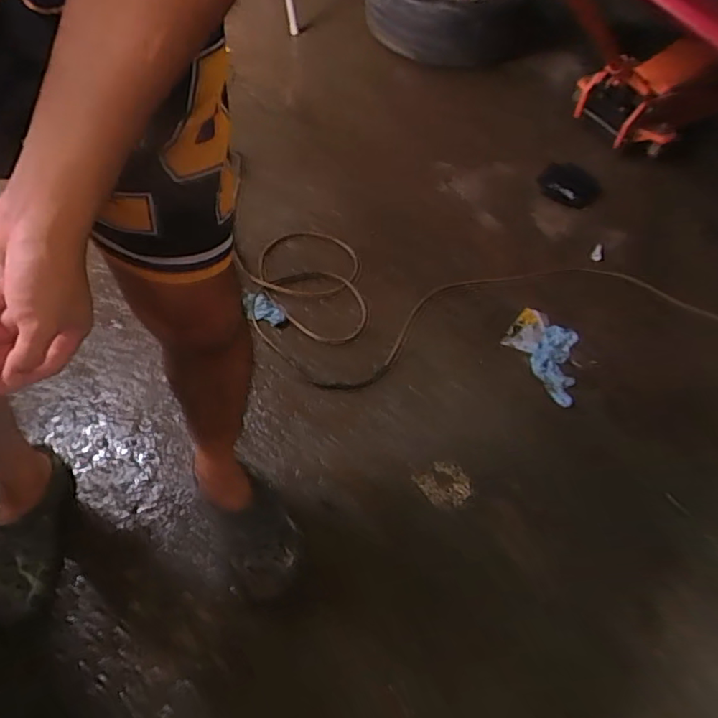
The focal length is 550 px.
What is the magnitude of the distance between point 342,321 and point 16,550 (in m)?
0.695

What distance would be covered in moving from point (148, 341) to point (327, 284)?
1.291 ft

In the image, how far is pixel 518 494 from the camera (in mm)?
951

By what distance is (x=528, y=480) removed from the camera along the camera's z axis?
3.130 ft

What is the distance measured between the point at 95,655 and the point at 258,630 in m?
0.234

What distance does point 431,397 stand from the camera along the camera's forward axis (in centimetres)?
106.7

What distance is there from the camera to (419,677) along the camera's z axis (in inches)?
32.57

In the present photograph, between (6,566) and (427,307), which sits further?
(427,307)

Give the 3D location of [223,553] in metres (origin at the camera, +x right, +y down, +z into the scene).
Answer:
(-0.219, 0.315, 0.881)

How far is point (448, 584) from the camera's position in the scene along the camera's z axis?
883 millimetres

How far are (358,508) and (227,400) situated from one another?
0.356 m

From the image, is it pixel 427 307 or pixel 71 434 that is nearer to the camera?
pixel 71 434

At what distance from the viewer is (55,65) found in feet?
1.117

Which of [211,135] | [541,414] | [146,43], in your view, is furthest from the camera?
[541,414]

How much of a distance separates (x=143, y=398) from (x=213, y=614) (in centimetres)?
42.8

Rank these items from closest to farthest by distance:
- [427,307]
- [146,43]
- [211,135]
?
[146,43]
[211,135]
[427,307]

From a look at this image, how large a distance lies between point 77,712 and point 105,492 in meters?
0.315

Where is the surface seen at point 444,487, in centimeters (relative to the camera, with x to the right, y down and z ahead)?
(15.0, 22.5, 95.2)

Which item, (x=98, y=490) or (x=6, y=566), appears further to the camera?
(x=98, y=490)

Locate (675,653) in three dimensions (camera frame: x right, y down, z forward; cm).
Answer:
(48.2, 44.9, 83.1)

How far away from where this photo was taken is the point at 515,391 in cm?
105.3

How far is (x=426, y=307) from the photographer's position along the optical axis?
1.171 meters

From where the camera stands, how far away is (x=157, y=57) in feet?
1.095
